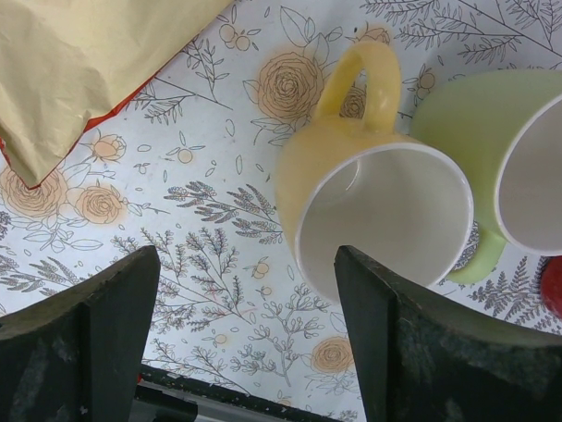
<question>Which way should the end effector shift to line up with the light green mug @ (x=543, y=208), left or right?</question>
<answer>I'm going with right.</answer>
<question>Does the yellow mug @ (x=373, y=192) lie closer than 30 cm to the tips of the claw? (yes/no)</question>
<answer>Yes</answer>
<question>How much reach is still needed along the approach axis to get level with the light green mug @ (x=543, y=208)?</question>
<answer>I'd say 5.0 cm.</answer>
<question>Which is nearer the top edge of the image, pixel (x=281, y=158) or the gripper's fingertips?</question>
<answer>Pixel (x=281, y=158) is closer to the top edge than the gripper's fingertips.</answer>
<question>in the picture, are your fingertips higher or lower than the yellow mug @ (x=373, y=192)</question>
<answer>The fingertips are lower in the picture.</answer>
